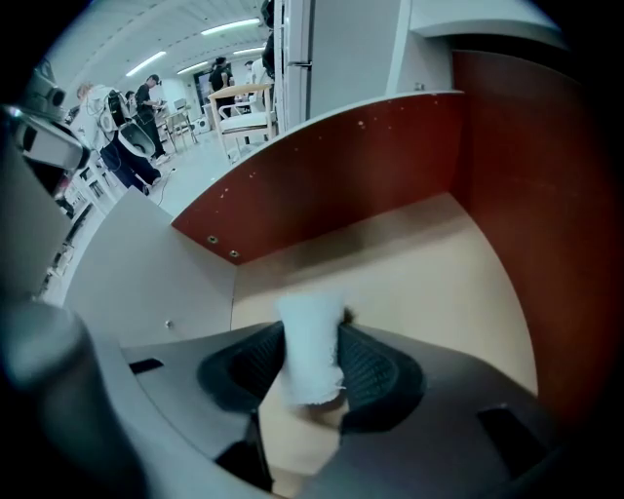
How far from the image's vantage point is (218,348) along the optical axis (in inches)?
2.20

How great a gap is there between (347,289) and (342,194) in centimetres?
7.3

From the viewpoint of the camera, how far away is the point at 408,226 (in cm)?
10.7

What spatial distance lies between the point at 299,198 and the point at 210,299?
139 mm

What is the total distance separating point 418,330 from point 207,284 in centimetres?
19.5

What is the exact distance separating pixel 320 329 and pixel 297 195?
10.2 cm

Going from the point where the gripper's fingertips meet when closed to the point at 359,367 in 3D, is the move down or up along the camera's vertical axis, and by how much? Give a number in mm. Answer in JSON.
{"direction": "down", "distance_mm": 21}

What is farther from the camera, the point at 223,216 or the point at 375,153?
the point at 223,216

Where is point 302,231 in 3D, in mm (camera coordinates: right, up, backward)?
(-11, 17, -136)

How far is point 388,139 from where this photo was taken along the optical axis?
7.5 centimetres

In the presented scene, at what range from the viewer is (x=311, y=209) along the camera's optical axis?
4.60 inches

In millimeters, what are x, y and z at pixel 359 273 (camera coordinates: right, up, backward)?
(35, -18, -109)

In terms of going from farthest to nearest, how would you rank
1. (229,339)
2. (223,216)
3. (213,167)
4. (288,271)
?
1. (213,167)
2. (288,271)
3. (223,216)
4. (229,339)

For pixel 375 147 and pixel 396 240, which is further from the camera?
pixel 396 240

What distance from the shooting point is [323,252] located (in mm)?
132

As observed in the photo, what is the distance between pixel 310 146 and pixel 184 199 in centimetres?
146.3

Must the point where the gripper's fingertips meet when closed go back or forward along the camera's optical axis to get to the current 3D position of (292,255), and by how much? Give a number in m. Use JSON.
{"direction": "forward", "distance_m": 0.040}

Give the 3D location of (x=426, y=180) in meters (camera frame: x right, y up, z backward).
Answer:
(0.092, 0.056, -0.096)

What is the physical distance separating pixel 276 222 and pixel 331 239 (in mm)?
53

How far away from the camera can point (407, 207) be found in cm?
11.4

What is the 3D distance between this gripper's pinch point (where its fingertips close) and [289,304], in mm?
16

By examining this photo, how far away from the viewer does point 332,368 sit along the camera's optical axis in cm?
9.2

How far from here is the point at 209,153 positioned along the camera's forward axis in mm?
1612

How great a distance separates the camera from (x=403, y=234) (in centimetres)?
10.7

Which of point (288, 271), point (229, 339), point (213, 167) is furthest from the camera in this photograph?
point (213, 167)

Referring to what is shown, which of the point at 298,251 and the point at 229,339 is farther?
the point at 298,251

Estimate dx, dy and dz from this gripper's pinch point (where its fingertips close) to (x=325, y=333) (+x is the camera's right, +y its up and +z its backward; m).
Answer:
(0.015, -0.009, 0.007)
